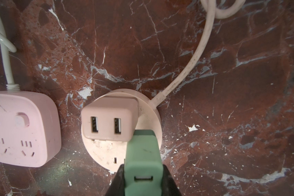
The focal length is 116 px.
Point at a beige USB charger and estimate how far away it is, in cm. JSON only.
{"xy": [107, 121], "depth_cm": 8.7}
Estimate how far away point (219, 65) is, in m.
0.14
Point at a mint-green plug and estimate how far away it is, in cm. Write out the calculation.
Pixel: (142, 156)
Opposite edges: (123, 167), (163, 167)
Size in pixels = 163 - 123 = 40 px
True size: about 2.5 cm
Distance = focal length * true size / size in pixels = 116 * 2.5 / 40 = 7.2 cm
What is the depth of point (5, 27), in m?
0.15
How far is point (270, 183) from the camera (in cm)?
16.8
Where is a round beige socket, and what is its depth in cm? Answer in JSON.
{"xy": [106, 153], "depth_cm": 14.9}
